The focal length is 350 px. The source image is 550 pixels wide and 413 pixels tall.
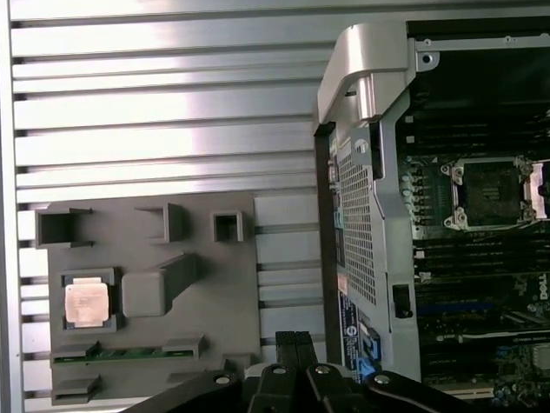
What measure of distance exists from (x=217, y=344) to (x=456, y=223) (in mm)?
277

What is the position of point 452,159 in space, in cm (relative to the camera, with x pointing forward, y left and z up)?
(35.6, -18.4, 4.9)

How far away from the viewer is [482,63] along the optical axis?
237 mm

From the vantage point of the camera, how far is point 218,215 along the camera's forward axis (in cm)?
32.7

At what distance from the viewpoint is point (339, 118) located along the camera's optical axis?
307mm

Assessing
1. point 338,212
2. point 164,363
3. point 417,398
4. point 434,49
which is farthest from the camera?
point 164,363

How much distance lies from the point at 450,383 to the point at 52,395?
15.51 inches

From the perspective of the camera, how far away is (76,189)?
1.209ft

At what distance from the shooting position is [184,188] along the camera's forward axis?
37.1cm

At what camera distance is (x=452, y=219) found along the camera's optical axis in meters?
0.35

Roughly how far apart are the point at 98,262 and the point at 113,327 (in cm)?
6.9

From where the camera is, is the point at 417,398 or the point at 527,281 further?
the point at 527,281

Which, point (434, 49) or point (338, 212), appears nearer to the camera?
point (434, 49)

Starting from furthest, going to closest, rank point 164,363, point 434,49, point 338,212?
point 164,363, point 338,212, point 434,49

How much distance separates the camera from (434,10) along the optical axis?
0.39m

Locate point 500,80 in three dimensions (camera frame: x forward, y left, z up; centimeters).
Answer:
(27.9, -18.4, 10.3)

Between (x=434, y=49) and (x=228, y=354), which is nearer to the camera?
(x=434, y=49)

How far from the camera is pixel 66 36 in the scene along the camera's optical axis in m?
0.38

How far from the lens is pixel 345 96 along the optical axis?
258mm

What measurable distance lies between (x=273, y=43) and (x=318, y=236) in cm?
21.8

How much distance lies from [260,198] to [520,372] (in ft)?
1.06

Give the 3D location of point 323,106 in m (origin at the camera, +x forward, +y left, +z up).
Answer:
(0.294, -0.041, 0.085)

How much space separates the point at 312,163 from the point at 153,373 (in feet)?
0.91
